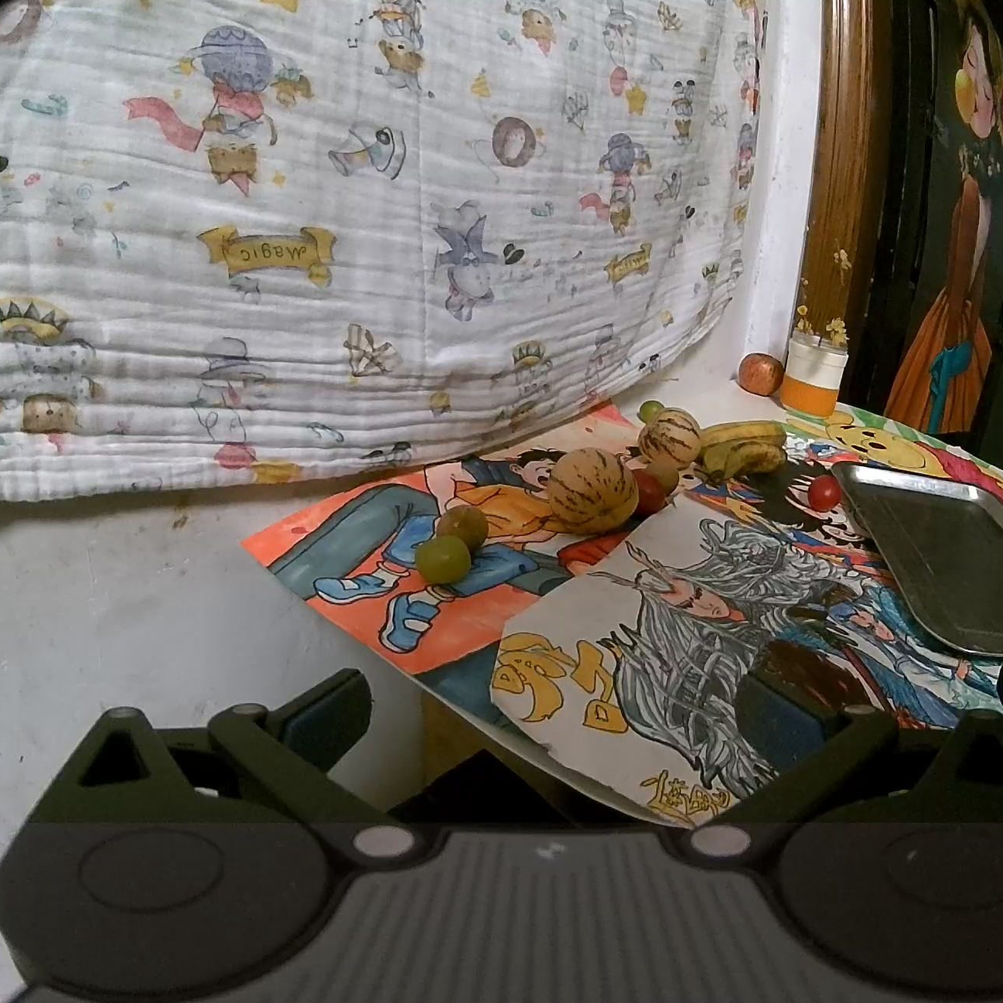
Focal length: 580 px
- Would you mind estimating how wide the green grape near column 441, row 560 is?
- 0.027m
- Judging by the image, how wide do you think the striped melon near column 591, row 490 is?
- 0.054m
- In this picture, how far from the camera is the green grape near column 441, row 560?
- 0.282m
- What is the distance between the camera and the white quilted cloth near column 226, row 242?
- 0.207m
